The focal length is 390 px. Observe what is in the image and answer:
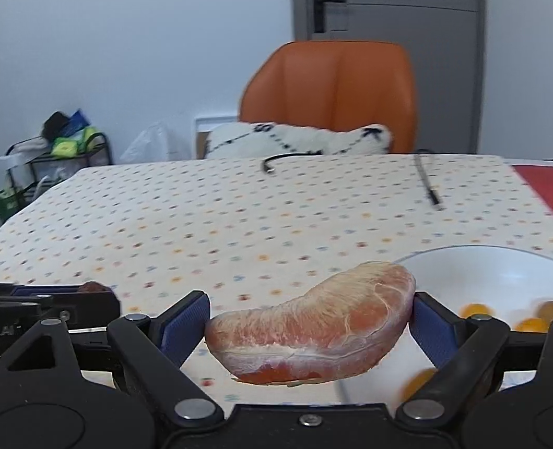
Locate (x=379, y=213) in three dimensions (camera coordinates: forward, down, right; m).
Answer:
(0.417, -0.012, 0.112)

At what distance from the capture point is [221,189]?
0.51 metres

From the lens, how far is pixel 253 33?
1.61 m

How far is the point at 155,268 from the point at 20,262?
18.0 centimetres

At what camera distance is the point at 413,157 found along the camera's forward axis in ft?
1.85

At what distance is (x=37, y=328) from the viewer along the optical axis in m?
0.08

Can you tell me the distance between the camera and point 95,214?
0.47m

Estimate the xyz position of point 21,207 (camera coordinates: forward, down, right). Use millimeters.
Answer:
(1940, -79, -1505)

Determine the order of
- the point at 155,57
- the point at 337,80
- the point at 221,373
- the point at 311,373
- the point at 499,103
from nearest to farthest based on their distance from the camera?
the point at 311,373 → the point at 221,373 → the point at 337,80 → the point at 499,103 → the point at 155,57

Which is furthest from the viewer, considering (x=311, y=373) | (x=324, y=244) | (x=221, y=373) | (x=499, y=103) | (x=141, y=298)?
(x=499, y=103)

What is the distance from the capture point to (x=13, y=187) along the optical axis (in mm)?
1893

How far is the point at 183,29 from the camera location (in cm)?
162.3

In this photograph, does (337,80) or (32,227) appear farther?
(337,80)

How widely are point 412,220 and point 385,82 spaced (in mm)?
582

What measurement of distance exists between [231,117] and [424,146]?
3.101ft

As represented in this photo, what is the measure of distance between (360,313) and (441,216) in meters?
0.33

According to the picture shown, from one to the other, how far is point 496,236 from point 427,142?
1.55m

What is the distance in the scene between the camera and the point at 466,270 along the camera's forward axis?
0.872 ft

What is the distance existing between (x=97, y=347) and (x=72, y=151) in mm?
1942

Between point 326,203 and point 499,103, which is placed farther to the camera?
point 499,103

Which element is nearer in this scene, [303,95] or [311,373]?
[311,373]

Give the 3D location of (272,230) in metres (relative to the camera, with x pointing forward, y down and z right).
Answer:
(0.403, 0.006, -0.004)

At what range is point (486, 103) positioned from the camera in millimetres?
1555
